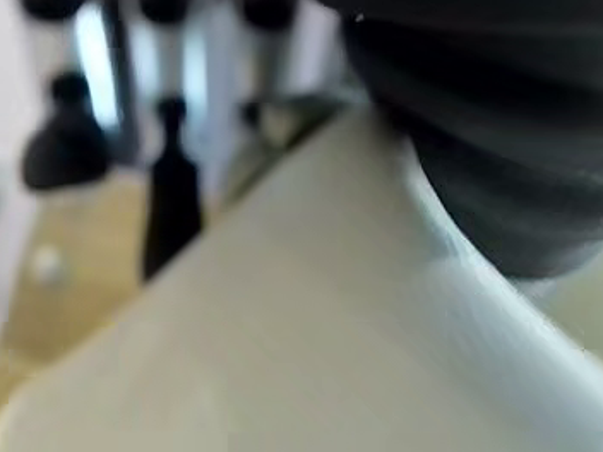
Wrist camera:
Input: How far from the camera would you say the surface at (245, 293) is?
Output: 3.5 in.
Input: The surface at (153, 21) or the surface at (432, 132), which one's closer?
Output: The surface at (432, 132).
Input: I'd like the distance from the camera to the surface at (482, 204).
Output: 3.6 in.
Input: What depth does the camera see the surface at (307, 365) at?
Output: 3.1 in.
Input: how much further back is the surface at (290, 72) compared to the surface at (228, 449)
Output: 1.8 in.
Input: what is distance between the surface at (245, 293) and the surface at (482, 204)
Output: 1.6 in.
